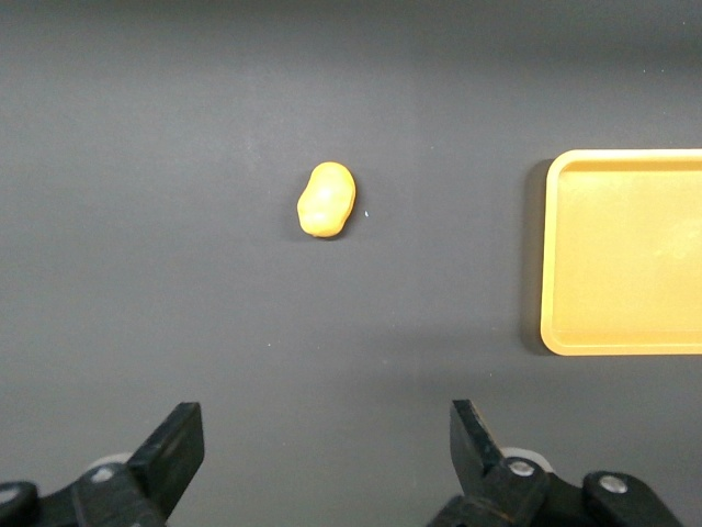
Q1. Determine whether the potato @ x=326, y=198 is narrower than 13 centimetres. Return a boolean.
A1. True

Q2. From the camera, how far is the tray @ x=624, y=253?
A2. The camera is 0.564 metres from the tray @ x=624, y=253.

